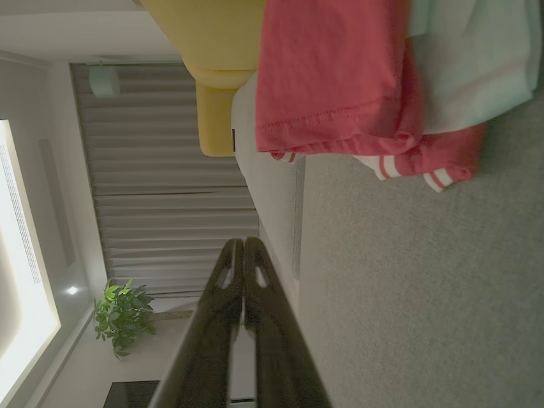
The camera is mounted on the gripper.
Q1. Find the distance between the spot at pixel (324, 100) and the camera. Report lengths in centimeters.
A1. I'd say 18.2 centimeters.

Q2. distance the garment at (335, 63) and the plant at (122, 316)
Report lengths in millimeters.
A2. Around 3858 millimeters.

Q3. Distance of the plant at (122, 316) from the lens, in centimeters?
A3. 334.6 centimeters, roughly.

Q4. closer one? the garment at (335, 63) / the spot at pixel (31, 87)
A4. Should be the garment at (335, 63).

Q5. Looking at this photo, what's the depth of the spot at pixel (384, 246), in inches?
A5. Approximately 8.3 inches.

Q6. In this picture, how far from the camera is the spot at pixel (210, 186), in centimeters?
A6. About 399.5 centimeters from the camera.

